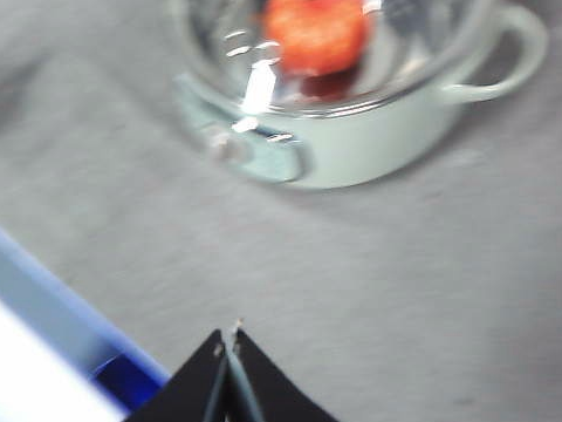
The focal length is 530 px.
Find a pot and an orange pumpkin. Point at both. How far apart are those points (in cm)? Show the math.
Pot: pixel (348, 128), depth ≈ 34.7 cm
Orange pumpkin: pixel (314, 16), depth ≈ 39.6 cm
Offset in the image plane ≈ 9.4 cm
Depth offset = 39.6 - 34.7 = 4.9 cm
Total distance = √(offset in the image plane² + depth offset²) = √(9.4² + 4.9²) = 10.6 cm
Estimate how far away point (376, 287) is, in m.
0.428
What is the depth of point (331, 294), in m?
0.433
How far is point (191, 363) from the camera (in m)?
0.107
